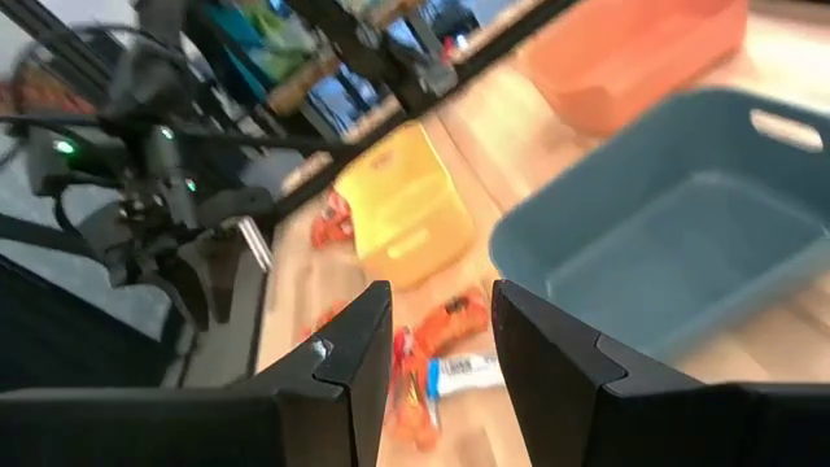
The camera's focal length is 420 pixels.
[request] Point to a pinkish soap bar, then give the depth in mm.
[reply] I don't see a pinkish soap bar.
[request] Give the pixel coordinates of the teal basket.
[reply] (649, 247)
